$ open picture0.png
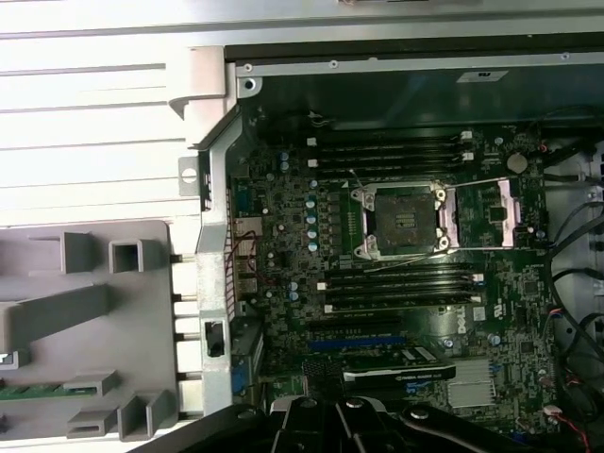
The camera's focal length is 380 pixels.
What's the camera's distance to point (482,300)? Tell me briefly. About 364 mm from the camera.
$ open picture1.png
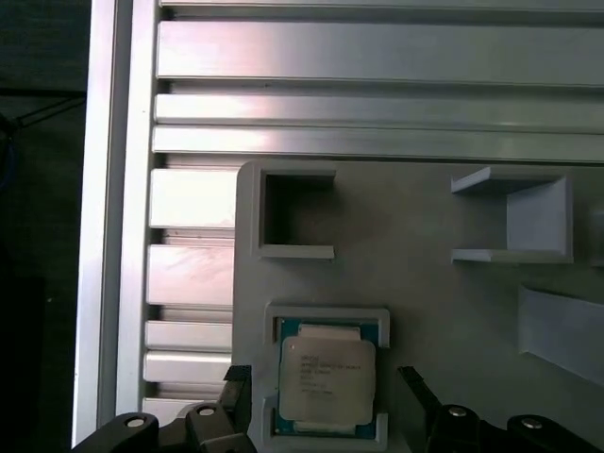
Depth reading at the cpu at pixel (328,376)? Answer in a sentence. The camera is 168 mm from the cpu at pixel (328,376).
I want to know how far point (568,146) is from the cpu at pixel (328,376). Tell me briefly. Best guess: 168 mm.
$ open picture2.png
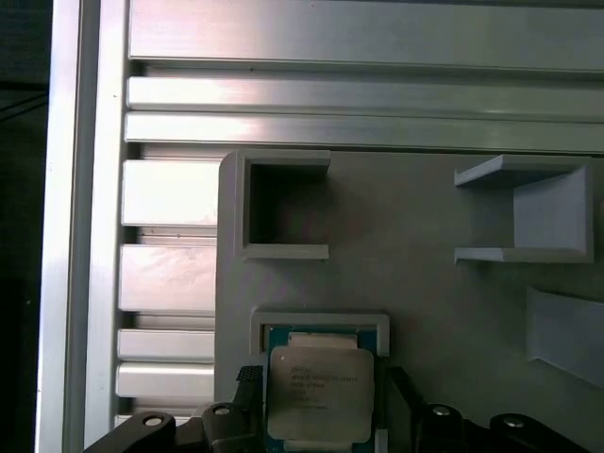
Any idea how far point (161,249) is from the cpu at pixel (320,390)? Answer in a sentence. It comes to 96 mm.
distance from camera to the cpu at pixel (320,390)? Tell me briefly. Roughly 151 mm.
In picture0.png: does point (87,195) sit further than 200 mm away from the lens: yes
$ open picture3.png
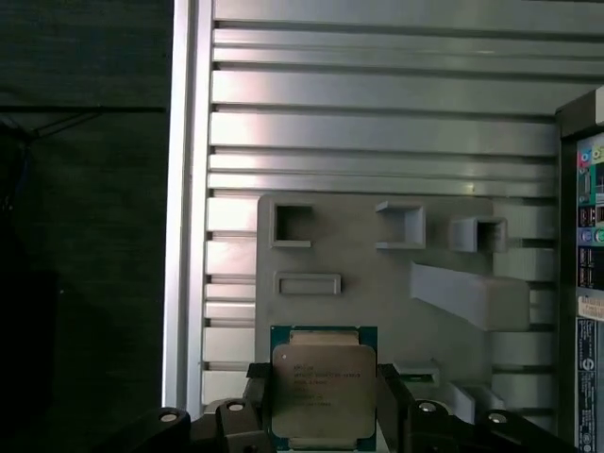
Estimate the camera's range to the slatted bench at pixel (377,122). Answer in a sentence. It's roughly 351 mm from the lens.
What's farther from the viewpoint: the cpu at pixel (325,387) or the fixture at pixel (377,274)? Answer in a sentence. It's the fixture.
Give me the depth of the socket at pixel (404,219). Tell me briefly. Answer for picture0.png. Approximately 362 mm.
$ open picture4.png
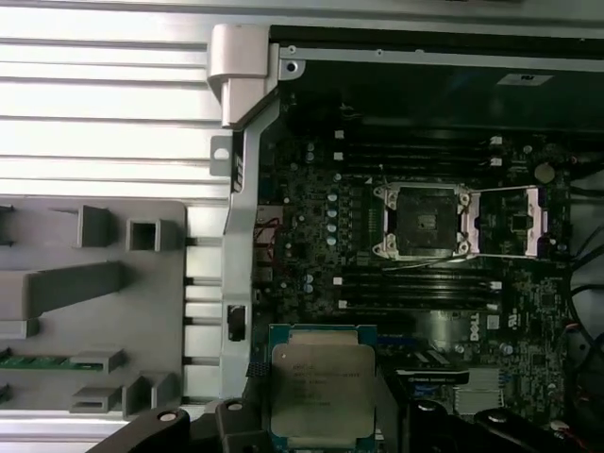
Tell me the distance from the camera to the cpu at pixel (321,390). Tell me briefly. Roughly 152 mm from the viewpoint.
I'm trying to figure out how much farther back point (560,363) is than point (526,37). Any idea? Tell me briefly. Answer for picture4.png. 149 mm farther.
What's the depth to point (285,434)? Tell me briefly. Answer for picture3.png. 150 mm from the camera.
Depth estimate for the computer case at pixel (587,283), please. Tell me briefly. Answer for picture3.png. Estimated at 322 mm.
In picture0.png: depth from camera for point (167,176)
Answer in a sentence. The depth is 382 mm.
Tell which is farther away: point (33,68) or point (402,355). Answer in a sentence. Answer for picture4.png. Point (33,68) is more distant.
